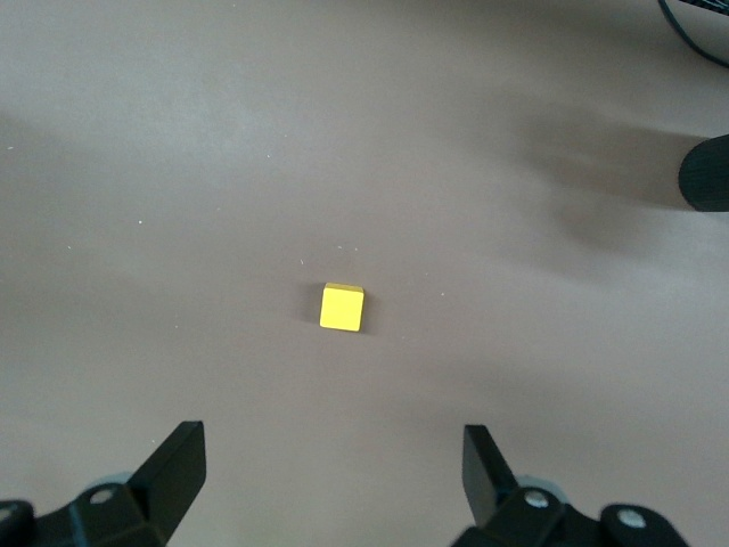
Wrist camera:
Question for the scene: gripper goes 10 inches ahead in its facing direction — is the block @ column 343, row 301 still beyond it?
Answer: Yep.
